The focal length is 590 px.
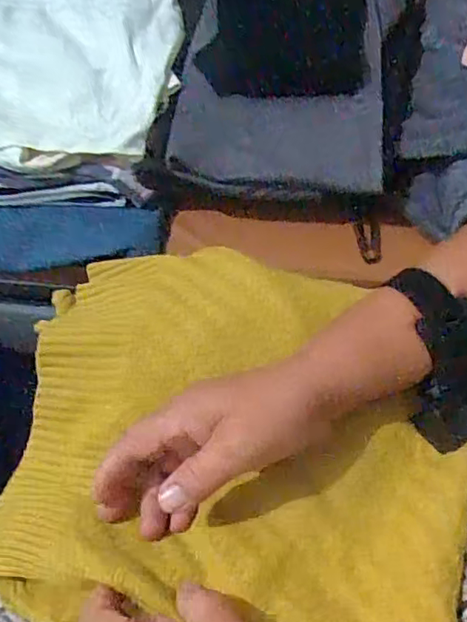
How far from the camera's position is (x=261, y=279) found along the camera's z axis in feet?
1.356

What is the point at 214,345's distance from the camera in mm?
384

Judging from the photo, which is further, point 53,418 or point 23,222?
point 23,222

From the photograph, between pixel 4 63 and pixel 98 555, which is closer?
pixel 98 555

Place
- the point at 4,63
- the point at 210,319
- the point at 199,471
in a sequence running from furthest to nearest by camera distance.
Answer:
1. the point at 4,63
2. the point at 210,319
3. the point at 199,471

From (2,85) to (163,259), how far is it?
29.5cm

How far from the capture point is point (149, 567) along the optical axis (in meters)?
0.327

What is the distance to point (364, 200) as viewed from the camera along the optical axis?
0.571 metres

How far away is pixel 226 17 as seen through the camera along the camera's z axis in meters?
0.670

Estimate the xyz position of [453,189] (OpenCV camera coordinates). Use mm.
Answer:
(207, -113, 560)

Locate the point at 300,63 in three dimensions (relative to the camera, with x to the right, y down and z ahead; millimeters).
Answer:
(85, -306, 760)

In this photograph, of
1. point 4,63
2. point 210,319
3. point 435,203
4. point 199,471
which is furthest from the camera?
point 4,63

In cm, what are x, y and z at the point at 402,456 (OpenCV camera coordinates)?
(10.4, 9.0, 35.4)

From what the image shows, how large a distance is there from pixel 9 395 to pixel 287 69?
0.521 meters

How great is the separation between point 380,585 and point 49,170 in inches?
17.99

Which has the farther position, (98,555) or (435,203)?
(435,203)

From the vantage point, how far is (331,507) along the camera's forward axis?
0.340m

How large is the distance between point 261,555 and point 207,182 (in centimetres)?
35.1

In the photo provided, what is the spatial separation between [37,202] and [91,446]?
0.966 feet

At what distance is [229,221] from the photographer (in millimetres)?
596

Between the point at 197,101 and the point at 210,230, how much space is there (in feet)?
0.405

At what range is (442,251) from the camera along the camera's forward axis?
0.350 meters

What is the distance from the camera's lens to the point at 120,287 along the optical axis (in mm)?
448
